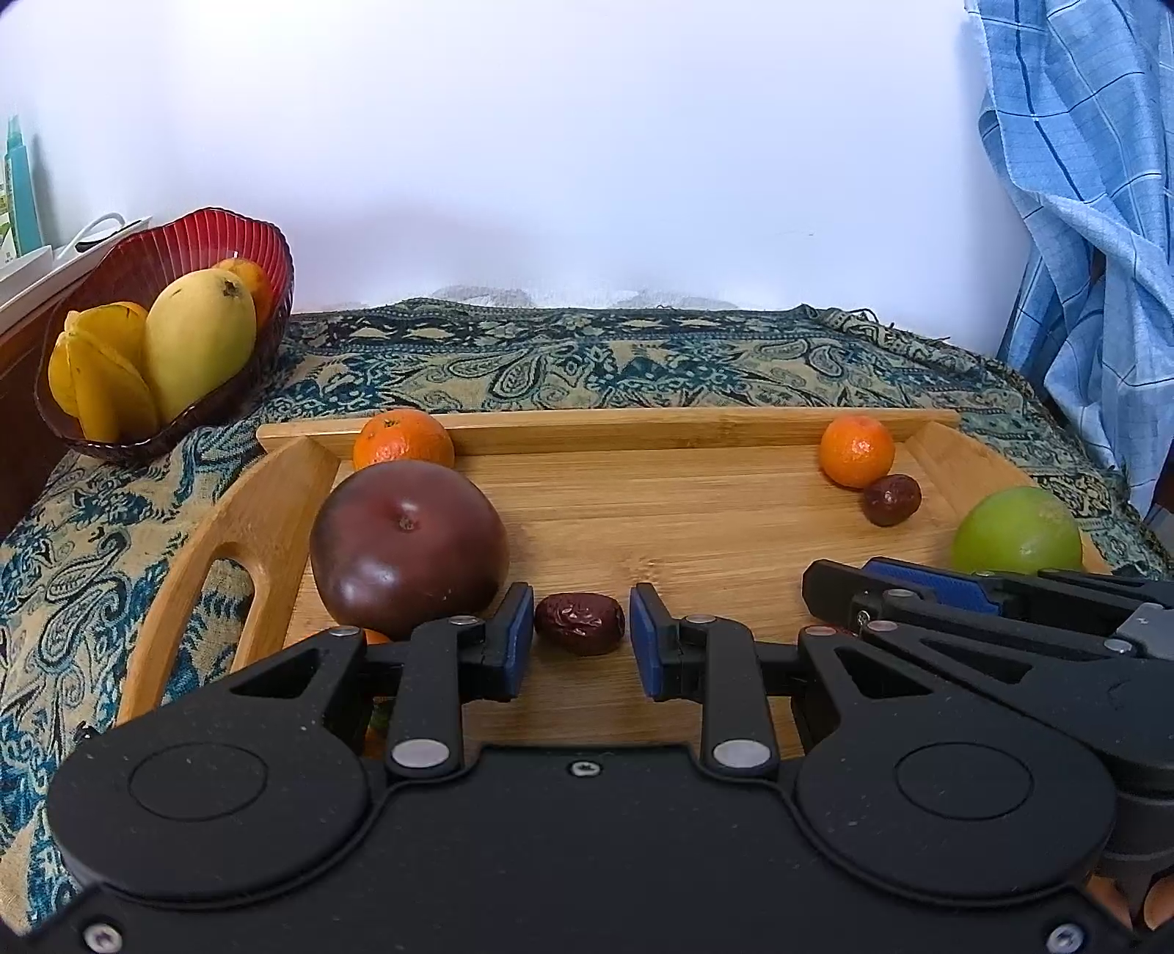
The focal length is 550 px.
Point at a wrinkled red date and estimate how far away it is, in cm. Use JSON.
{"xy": [585, 624], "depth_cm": 16.2}
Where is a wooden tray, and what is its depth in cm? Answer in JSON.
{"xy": [715, 505], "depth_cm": 22.7}
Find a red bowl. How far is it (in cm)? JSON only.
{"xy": [144, 263], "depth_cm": 31.8}
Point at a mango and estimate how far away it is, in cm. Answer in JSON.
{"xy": [202, 323], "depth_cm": 24.5}
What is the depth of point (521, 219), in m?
0.470
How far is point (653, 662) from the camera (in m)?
0.105
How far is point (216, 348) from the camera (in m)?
0.256
